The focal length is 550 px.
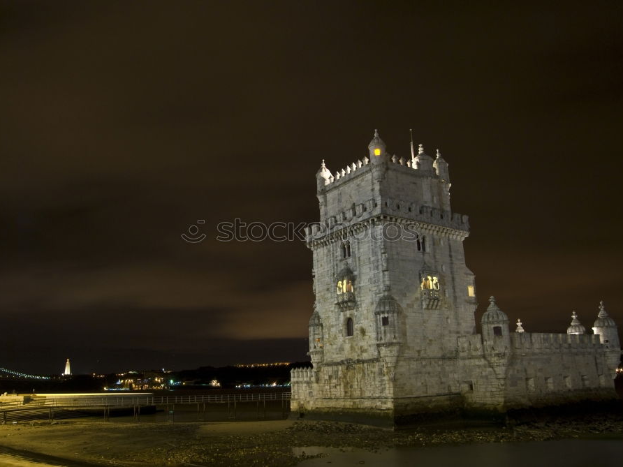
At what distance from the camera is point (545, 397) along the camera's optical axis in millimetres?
39153

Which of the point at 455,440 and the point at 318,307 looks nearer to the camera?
the point at 455,440

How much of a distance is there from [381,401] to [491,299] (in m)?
10.3

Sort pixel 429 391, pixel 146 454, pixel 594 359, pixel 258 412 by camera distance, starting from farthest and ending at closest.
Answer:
1. pixel 258 412
2. pixel 594 359
3. pixel 429 391
4. pixel 146 454

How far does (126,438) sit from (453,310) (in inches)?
931

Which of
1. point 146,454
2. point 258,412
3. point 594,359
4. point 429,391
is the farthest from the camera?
point 258,412

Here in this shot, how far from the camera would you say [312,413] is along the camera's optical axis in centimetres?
4154

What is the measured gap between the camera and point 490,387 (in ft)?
122

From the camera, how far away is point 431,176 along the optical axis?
42.7 m

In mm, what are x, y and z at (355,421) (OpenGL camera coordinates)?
(2944, -12676, -37380)

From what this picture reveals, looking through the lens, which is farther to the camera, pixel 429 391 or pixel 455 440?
pixel 429 391

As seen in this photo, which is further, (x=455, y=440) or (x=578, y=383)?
(x=578, y=383)

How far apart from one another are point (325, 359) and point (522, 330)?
19.1 metres

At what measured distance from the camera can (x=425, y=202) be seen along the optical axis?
1646 inches

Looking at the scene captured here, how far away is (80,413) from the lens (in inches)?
1983

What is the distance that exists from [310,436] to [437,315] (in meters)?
12.2

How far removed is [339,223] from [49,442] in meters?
23.5

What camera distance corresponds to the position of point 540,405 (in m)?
38.5

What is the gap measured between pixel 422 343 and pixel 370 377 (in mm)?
4175

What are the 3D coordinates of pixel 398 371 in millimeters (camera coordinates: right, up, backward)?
(5590, -8893, -35683)

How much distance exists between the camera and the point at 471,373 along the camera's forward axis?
38261 mm

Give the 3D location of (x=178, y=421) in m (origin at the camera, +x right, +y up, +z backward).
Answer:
(-11.49, -16.23, -47.56)

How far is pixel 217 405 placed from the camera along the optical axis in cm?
6840
